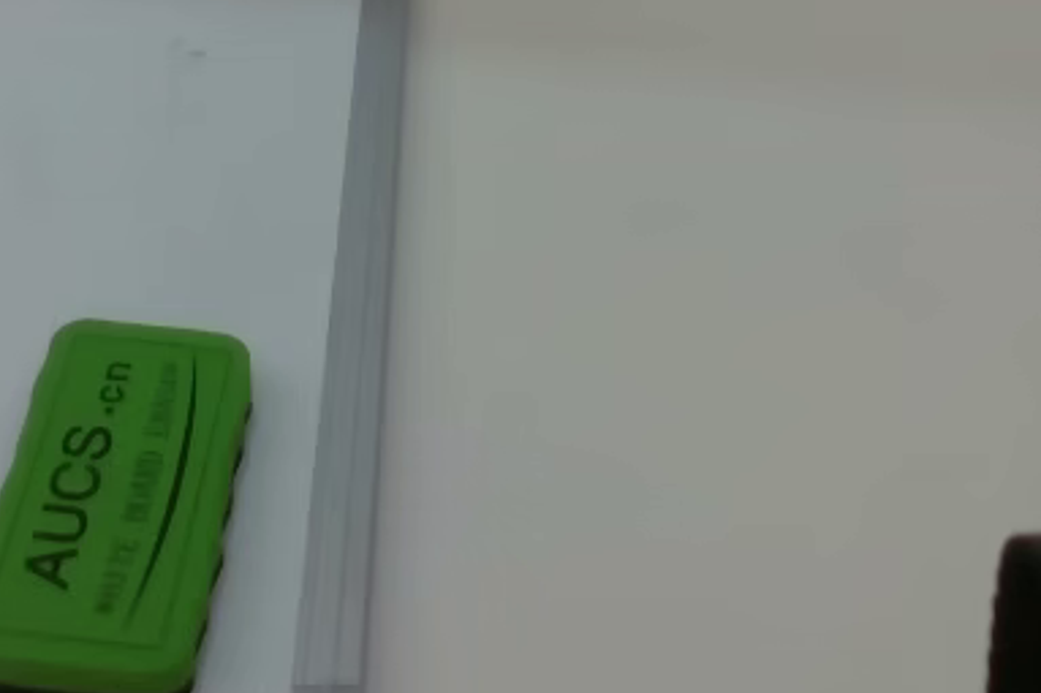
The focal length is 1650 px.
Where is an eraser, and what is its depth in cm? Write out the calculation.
Position in the image: (110, 512)
Endpoints: (1, 491), (223, 543)
Apparent span = √((223 - 1)² + (543 - 491)²) = 228 px
Real span ≈ 5.9 cm
Depth = focal length × real span / apparent span = 1650 × 5.9 / 228 = 42.7 cm
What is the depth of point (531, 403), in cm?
49.8
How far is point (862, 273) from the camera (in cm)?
54.7
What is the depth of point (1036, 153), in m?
0.60
